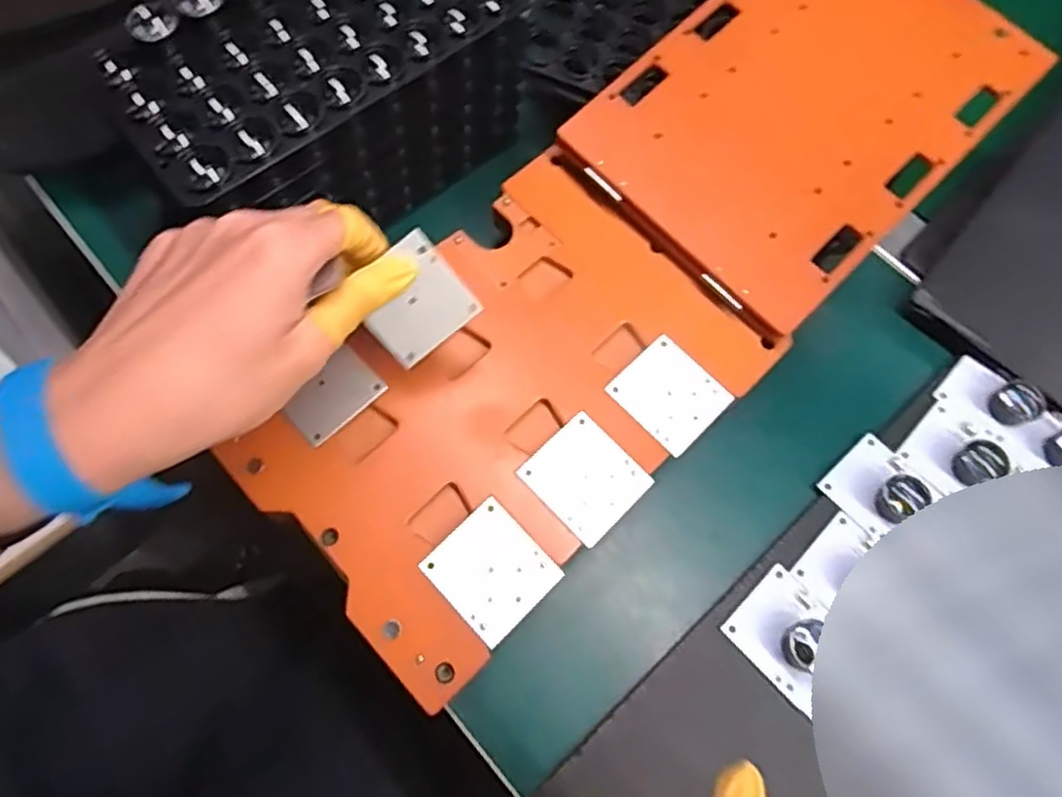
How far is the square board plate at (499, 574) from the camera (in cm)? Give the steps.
Endpoints: (451, 532), (528, 613)
Physical size ≈ 4.9 cm
Apparent size = √((528 - 451)² + (613 - 532)²) = 112 px
Focal length ≈ 710 px
Distance from the camera = focal length × physical size / apparent size = 710 × 4.9 / 112 = 31.1 cm
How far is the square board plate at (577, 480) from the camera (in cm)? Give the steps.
Endpoints: (548, 439), (624, 516)
Physical size ≈ 5.0 cm
Apparent size = √((624 - 548)² + (516 - 439)²) = 108 px
Distance from the camera = focal length × physical size / apparent size = 710 × 5.0 / 108 = 32.9 cm
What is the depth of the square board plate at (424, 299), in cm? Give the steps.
Endpoints: (393, 247), (460, 330)
Physical size ≈ 4.8 cm
Apparent size = √((460 - 393)² + (330 - 247)²) = 107 px
Distance from the camera = focal length × physical size / apparent size = 710 × 4.8 / 107 = 31.9 cm
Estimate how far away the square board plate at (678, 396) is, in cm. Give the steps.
Endpoints: (633, 359), (706, 429)
Physical size ≈ 4.9 cm
Apparent size = √((706 - 633)² + (429 - 359)²) = 101 px
Distance from the camera = focal length × physical size / apparent size = 710 × 4.9 / 101 = 34.4 cm
